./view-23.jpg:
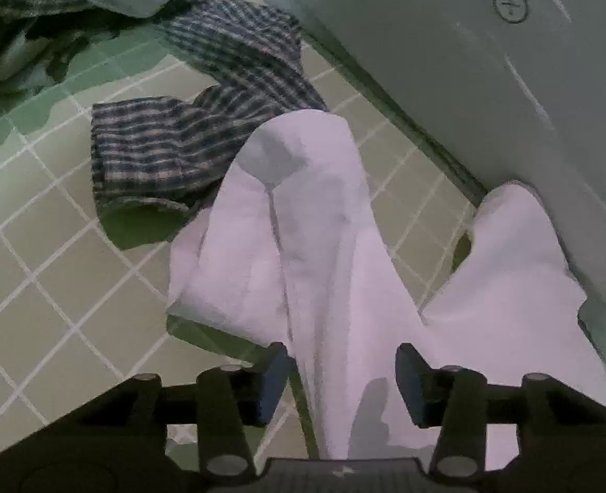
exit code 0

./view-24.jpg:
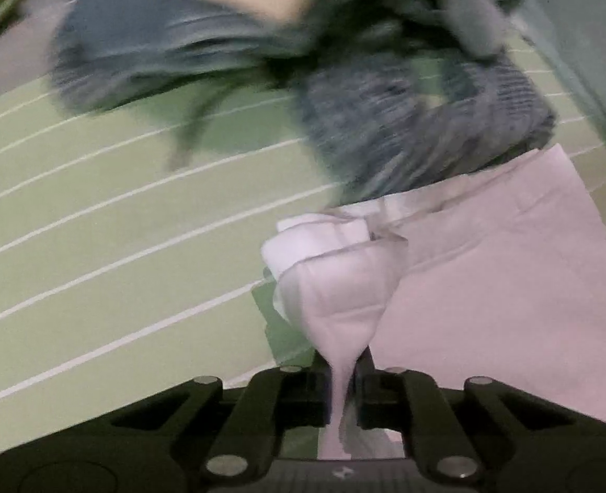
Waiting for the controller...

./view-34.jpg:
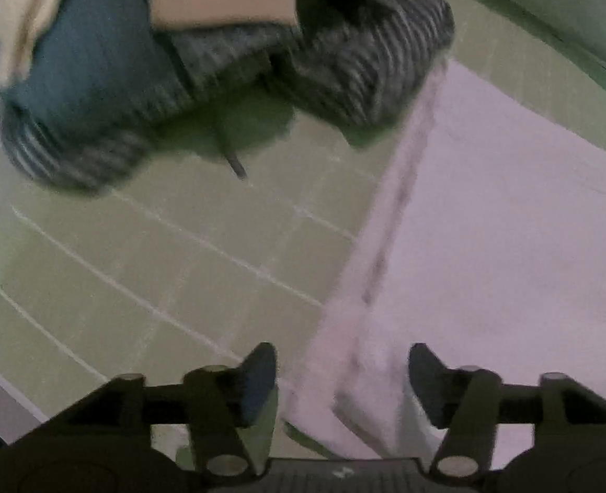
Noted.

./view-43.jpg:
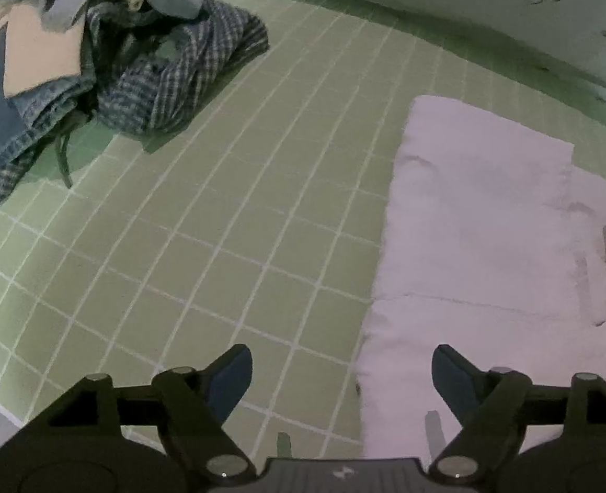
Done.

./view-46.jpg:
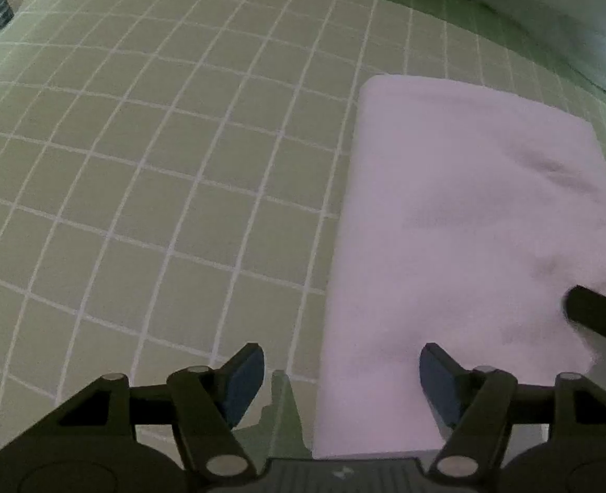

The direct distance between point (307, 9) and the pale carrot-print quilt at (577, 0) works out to 27 centimetres.
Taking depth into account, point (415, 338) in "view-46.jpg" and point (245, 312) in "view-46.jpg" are 9 centimetres apart.
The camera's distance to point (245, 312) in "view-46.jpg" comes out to 20 centimetres.
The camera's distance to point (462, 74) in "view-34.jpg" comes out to 32 centimetres.
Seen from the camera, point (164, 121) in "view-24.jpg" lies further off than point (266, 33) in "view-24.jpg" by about 6 centimetres.
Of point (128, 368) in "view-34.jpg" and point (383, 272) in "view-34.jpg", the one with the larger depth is point (383, 272) in "view-34.jpg".
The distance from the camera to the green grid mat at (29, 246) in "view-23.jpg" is 18 centimetres.
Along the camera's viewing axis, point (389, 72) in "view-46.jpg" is 29 centimetres out.
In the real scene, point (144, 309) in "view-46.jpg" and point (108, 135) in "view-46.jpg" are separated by 12 centimetres, point to point.
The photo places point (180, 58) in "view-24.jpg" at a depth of 19 centimetres.
